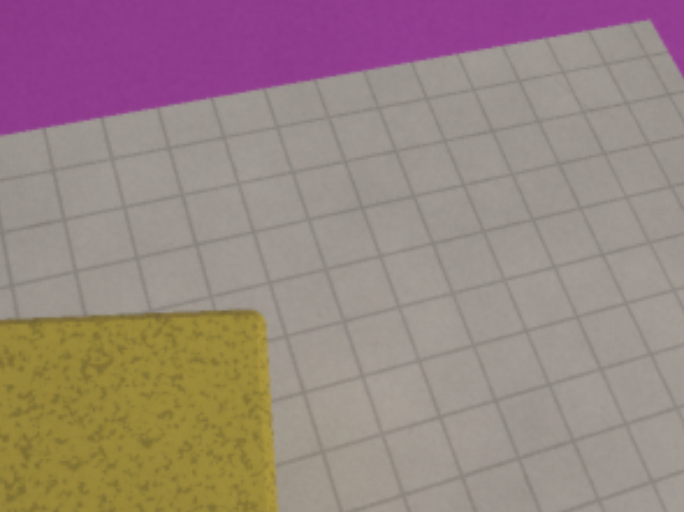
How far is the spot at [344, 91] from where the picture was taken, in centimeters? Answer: around 25 cm
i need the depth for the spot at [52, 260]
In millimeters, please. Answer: around 214 mm
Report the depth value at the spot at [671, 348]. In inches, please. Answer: around 9 in
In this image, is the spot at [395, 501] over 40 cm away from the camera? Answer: no
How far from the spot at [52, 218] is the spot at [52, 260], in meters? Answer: around 0.01 m
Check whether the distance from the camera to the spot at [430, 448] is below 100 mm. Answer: no
